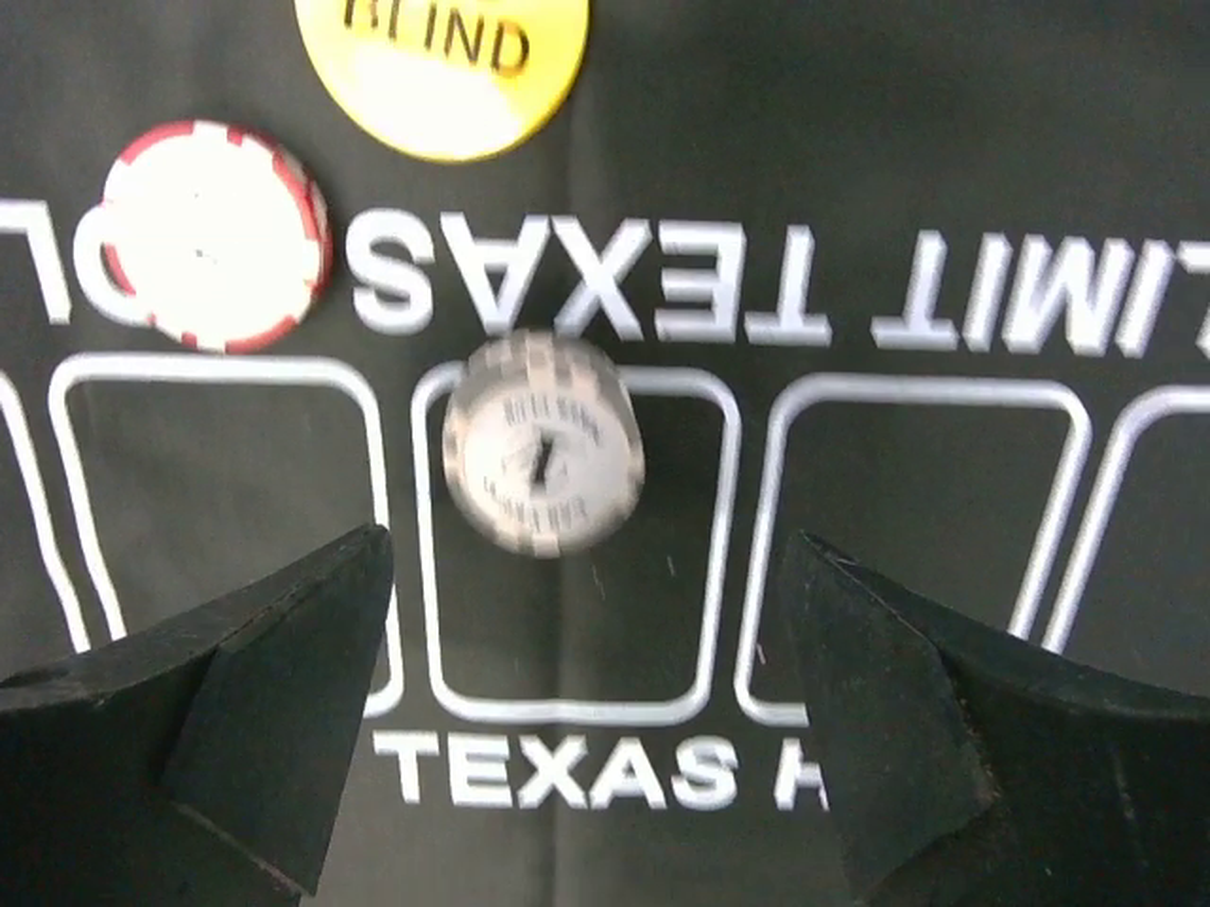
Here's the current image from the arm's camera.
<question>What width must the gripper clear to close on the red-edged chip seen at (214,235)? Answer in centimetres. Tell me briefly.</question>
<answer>The width across the red-edged chip seen at (214,235) works out to 4.1 centimetres.</answer>
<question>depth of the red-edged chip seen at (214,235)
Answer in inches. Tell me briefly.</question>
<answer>The camera is separated from the red-edged chip seen at (214,235) by 5.4 inches.</answer>
